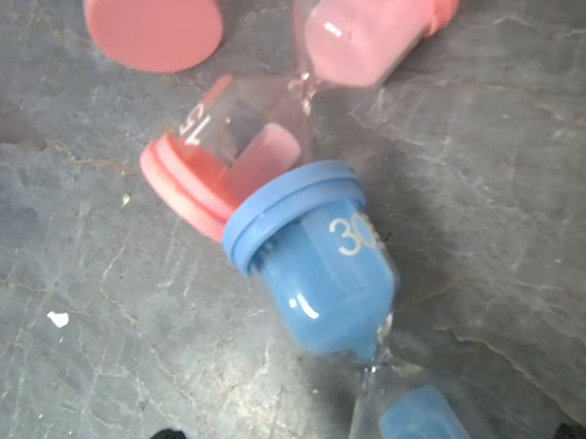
Relative to the camera, is the surface at (x=239, y=53) farther off than the pink hourglass at (x=354, y=13)? -> yes
Relative to the camera, is the surface at (x=421, y=147) farther off than the surface at (x=307, y=206)? -> yes
Relative to the camera, is the blue hourglass at (x=325, y=271) farther off than the surface at (x=145, y=314)? -> no
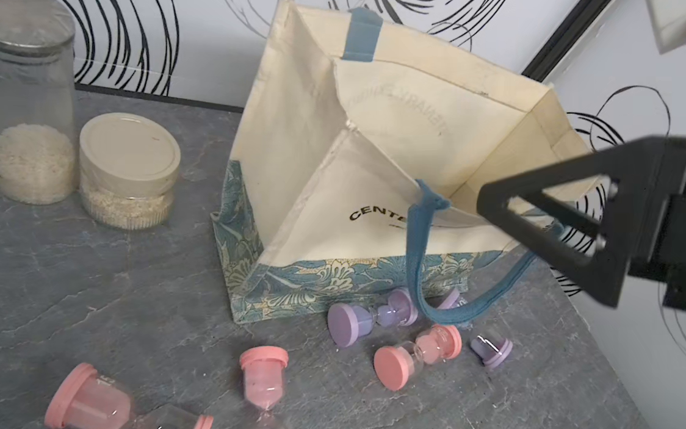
Relative to the camera, is the surface at (x=200, y=402) farther off than the surface at (x=362, y=357)? -> no
Relative to the camera, is the surface at (x=407, y=142) farther off than the surface at (x=173, y=292)? -> yes
Relative to the camera, is the surface at (x=263, y=176) farther off than the cream canvas bag at (x=407, y=110)? -> no
